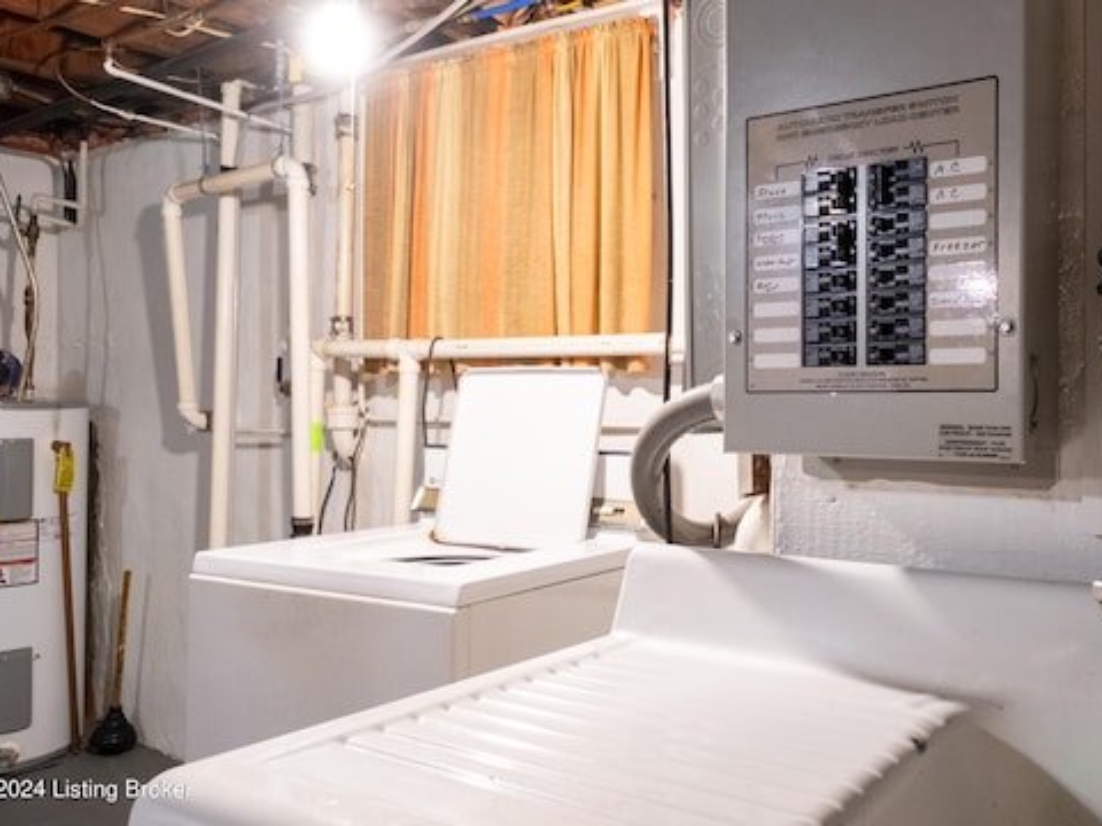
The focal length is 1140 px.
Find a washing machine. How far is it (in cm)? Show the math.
Position in the image: (414, 574)
Opposite edges: (189, 717), (593, 464)
Span in the image = √((593 − 189)² + (717 − 464)²) = 477 px
Physical span ≈ 88.8 cm
Depth = focal length × physical span / span in the image = 1140 × 88.8 / 477 = 212.2 cm
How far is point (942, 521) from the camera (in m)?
1.325
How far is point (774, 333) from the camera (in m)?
1.288
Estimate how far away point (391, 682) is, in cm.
191.0
